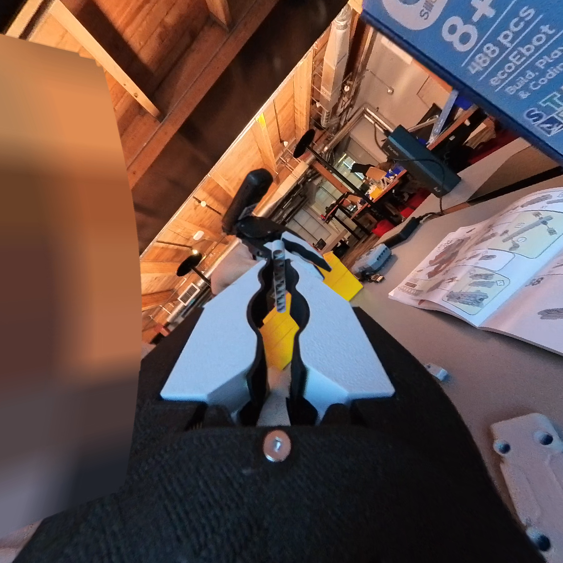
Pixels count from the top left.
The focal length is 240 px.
the blue box seen at x=487, y=61 camera distance - 0.145 meters
range the spot at x=147, y=57 to the open instruction booklet seen at x=487, y=259 - 3.568 meters
farther from camera (the yellow bin seen at x=341, y=274 vs the grey table seen at x=426, y=320) - The yellow bin
camera-to-spot at x=408, y=28 distance - 0.158 meters
measured depth of the open instruction booklet seen at x=487, y=259 - 0.195 meters
less depth (the spot at x=488, y=435 vs the spot at x=102, y=22) - The spot at x=488, y=435
dist the grey table seen at x=426, y=320 to the blue box seen at x=487, y=61 - 0.198 meters
the spot at x=147, y=57 rearward offset from the spot at x=496, y=366 - 2.295 meters
